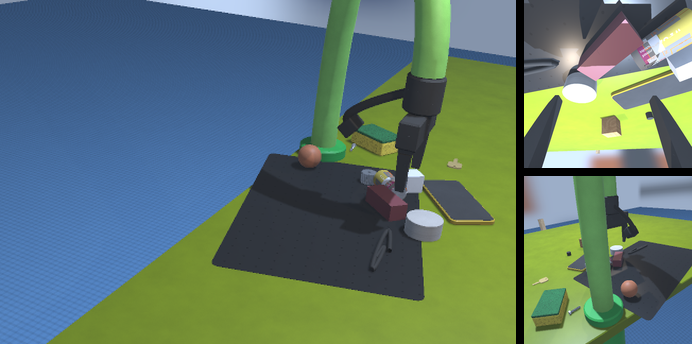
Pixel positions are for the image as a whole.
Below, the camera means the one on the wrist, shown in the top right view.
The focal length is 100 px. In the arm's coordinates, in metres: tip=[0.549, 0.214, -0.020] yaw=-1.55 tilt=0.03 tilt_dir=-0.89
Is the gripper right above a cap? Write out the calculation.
Cap: at (649, 115)
Spot straight below the gripper: (605, 63)
Offset right in the image ≈ 0.120 m
Offset up in the image ≈ -0.171 m
Image right, in the arm's axes = (cos(yaw), sin(yaw)) = (cos(-1.55), sin(-1.55)) = (0.021, -1.000)
Image up, in the arm's axes = (-sin(yaw), cos(yaw)) = (1.000, 0.021)
Move = offset right × image right + offset up × image up = 0.120 × (0.021, -1.000) + (-0.171) × (1.000, 0.021) = (-0.168, -0.124) m
Target = tip + move = (0.549, 0.214) + (-0.168, -0.124) = (0.381, 0.090) m
Length of the move = √((-0.168)² + (-0.124)²) = 0.209 m
Lined up (within 0.02 m)? 0.209 ≥ 0.02, so no
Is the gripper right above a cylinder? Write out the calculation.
Cylinder: at (579, 88)
Spot straight below the gripper: (605, 63)
Offset right in the image ≈ -0.040 m
Offset up in the image ≈ -0.027 m
Image right, in the arm's axes = (cos(yaw), sin(yaw)) = (cos(-1.55), sin(-1.55)) = (0.021, -1.000)
Image up, in the arm's axes = (-sin(yaw), cos(yaw)) = (1.000, 0.021)
Move = offset right × image right + offset up × image up = -0.040 × (0.021, -1.000) + (-0.027) × (1.000, 0.021) = (-0.028, 0.039) m
Target = tip + move = (0.549, 0.214) + (-0.028, 0.039) = (0.521, 0.253) m
Length of the move = √((-0.028)² + 0.039²) = 0.048 m
Lined up (within 0.02 m)? 0.048 ≥ 0.02, so no
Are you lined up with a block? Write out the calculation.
Block: at (610, 48)
Spot straight below the gripper: (605, 63)
Offset right in the image ≈ 0.005 m
Offset up in the image ≈ 0.039 m
Image right, in the arm's axes = (cos(yaw), sin(yaw)) = (cos(-1.55), sin(-1.55)) = (0.021, -1.000)
Image up, in the arm's axes = (-sin(yaw), cos(yaw)) = (1.000, 0.021)
Move = offset right × image right + offset up × image up = 0.005 × (0.021, -1.000) + 0.039 × (1.000, 0.021) = (0.039, -0.004) m
Target = tip + move = (0.549, 0.214) + (0.039, -0.004) = (0.588, 0.210) m
Length of the move = √(0.039² + (-0.004)²) = 0.039 m
Lined up (within 0.02 m)? 0.039 ≥ 0.02, so no
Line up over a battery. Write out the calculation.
Battery: at (665, 40)
Spot straight below the gripper: (605, 63)
Offset right in the image ≈ 0.057 m
Offset up in the image ≈ 0.048 m
Image right, in the arm's axes = (cos(yaw), sin(yaw)) = (cos(-1.55), sin(-1.55)) = (0.021, -1.000)
Image up, in the arm's axes = (-sin(yaw), cos(yaw)) = (1.000, 0.021)
Move = offset right × image right + offset up × image up = 0.057 × (0.021, -1.000) + 0.048 × (1.000, 0.021) = (0.049, -0.056) m
Target = tip + move = (0.549, 0.214) + (0.049, -0.056) = (0.598, 0.158) m
Length of the move = √(0.049² + (-0.056)²) = 0.074 m
Lined up before moving (within 0.02 m)? 0.074 ≥ 0.02, so no
